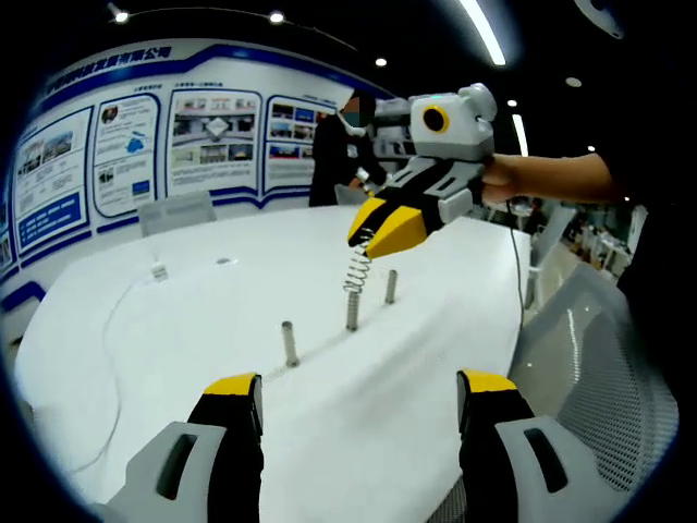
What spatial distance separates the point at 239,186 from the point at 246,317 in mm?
2128

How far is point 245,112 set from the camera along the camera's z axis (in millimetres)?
1704

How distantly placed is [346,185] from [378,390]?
1.505m

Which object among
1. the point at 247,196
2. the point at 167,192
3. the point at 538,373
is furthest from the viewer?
the point at 247,196

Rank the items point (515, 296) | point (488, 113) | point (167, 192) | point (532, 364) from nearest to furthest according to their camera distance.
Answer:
point (488, 113) < point (532, 364) < point (515, 296) < point (167, 192)

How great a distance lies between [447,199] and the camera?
0.526 feet

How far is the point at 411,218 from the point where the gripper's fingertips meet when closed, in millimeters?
107

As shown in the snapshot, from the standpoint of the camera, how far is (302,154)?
2383 mm

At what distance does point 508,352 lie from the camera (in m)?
0.268

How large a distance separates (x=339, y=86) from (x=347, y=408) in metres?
3.298

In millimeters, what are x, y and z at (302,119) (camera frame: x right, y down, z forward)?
(-609, -1680, 2191)

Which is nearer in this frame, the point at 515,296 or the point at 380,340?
the point at 380,340

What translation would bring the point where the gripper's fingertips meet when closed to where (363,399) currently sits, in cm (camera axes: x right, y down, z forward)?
(0.4, 7.6, 9.2)

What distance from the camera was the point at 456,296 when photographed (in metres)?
0.424

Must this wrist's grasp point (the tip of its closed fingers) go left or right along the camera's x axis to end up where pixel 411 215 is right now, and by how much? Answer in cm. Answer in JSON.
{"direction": "right", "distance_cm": 3.6}

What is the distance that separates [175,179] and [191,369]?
2083 mm

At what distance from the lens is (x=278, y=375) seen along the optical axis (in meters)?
0.226

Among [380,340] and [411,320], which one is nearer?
[380,340]

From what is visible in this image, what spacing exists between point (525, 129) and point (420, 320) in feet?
15.753

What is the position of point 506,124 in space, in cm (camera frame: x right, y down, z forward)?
(294.5, -276.8, 313.2)

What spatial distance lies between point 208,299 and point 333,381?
275 millimetres

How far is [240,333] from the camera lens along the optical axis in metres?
0.281

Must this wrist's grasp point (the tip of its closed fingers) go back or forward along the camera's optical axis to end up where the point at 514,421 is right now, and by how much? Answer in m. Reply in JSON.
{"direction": "back", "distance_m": 0.062}

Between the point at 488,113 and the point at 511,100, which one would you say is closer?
the point at 488,113

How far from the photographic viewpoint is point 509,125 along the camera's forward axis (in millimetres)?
3108

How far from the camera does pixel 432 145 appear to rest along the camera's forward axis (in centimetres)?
19.2

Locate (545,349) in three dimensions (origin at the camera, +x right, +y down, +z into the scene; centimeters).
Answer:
(27.6, 12.0, 23.6)
